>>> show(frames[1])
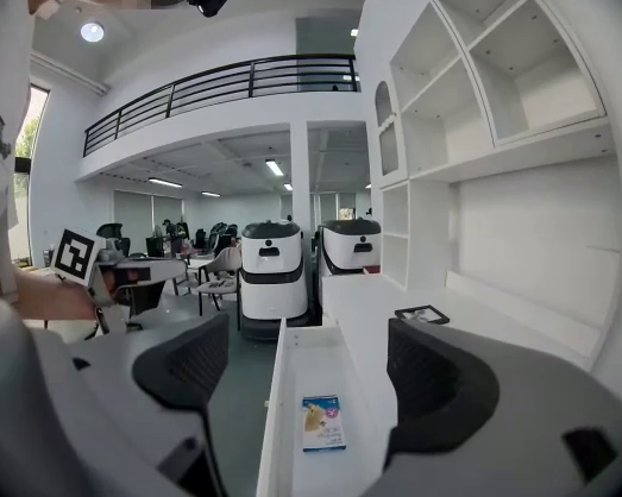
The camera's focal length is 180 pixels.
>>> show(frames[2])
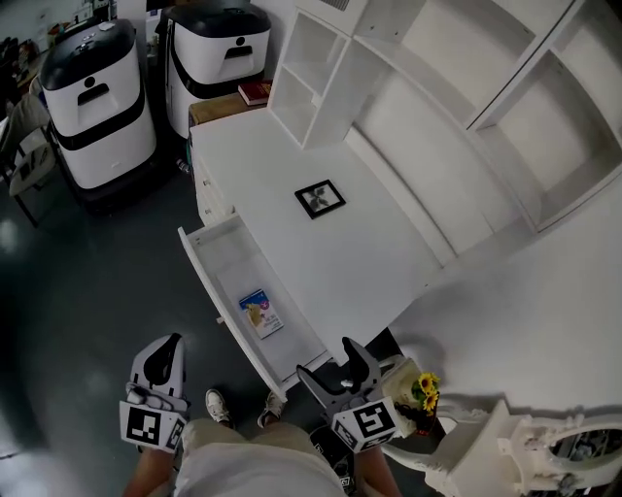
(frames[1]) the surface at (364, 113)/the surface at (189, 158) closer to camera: the surface at (364, 113)
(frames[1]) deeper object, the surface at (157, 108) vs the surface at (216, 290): the surface at (157, 108)
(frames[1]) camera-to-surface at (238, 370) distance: 1.18 m
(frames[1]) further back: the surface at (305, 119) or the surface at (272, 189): the surface at (272, 189)
